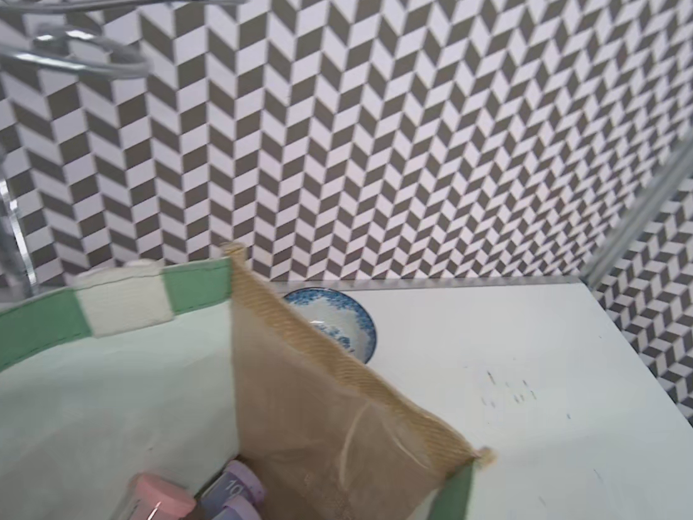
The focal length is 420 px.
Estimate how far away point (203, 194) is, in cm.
48.4
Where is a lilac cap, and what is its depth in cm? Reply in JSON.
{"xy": [238, 469], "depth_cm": 36.3}
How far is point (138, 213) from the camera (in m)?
0.476
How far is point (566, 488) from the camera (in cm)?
50.1
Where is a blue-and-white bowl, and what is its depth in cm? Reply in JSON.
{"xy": [329, 309], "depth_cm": 54.1}
